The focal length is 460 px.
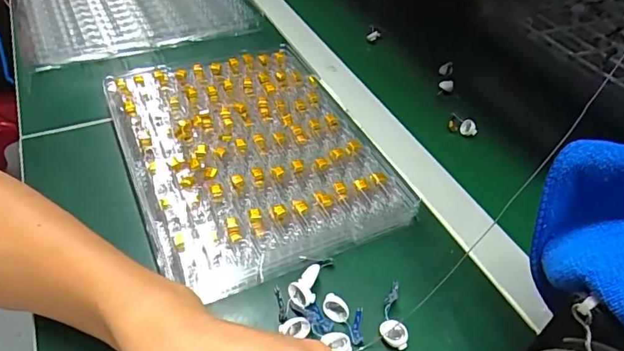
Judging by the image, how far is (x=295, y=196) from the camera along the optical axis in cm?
36.0

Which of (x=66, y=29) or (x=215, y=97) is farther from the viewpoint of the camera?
(x=66, y=29)

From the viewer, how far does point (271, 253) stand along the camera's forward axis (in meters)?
0.33

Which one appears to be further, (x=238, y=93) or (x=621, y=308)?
(x=238, y=93)

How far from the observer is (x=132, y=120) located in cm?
41.8

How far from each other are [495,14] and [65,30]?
0.55 meters

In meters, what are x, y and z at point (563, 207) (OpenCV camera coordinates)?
(0.132, 0.017, 0.244)

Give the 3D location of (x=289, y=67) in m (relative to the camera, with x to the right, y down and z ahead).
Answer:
(-0.023, -0.112, 0.481)

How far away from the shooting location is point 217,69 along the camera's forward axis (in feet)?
1.55

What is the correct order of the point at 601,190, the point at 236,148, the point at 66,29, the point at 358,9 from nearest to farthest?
the point at 601,190 < the point at 236,148 < the point at 66,29 < the point at 358,9

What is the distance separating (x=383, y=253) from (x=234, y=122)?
179 mm

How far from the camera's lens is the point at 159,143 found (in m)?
0.40

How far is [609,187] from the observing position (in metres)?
0.22

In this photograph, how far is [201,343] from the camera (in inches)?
8.36

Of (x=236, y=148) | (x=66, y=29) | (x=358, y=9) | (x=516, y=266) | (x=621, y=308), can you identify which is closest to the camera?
(x=621, y=308)

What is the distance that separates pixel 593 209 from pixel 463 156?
26.0 cm

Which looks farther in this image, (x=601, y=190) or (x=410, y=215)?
(x=410, y=215)

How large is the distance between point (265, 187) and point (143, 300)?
0.15 metres

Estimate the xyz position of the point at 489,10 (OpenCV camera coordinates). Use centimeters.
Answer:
(24.2, -22.5, 63.2)

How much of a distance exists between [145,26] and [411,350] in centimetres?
46.7

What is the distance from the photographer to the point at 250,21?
1.872ft

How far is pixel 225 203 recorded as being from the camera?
0.35 meters
